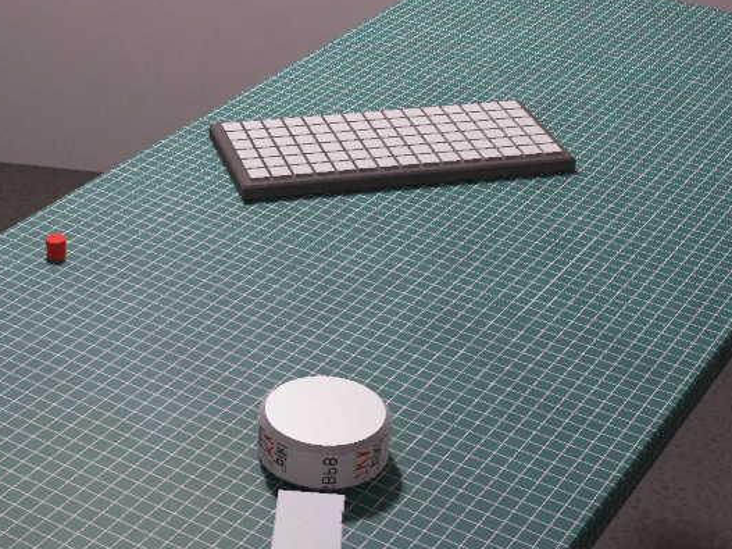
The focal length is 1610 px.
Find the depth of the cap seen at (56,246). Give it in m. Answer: 1.23 m
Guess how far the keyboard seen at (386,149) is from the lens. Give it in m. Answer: 1.41 m
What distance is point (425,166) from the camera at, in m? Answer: 1.39 m
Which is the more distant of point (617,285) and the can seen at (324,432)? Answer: Point (617,285)
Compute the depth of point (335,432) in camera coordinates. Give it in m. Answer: 1.00 m
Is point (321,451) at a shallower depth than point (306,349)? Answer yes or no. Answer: Yes
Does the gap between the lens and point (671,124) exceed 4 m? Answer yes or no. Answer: No
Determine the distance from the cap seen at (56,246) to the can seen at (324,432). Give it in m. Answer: 0.34 m
